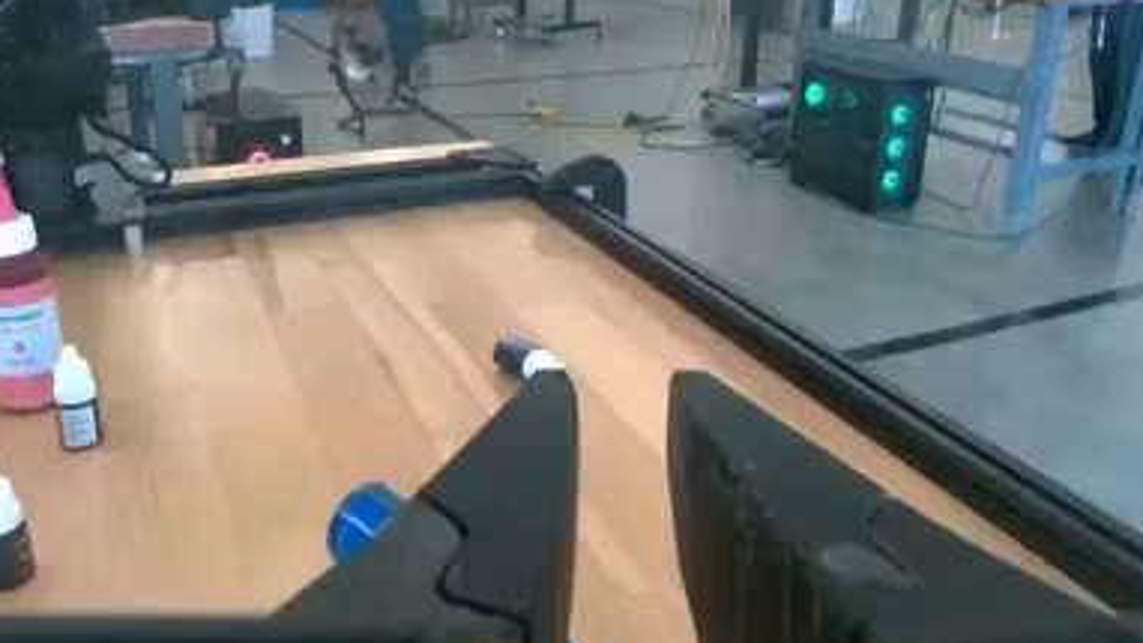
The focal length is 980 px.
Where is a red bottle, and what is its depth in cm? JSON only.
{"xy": [13, 291], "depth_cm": 45.9}
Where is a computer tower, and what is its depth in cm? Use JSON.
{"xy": [863, 103], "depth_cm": 336.3}
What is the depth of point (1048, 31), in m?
2.918
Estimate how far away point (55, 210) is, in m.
0.686
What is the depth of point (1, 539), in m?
0.351
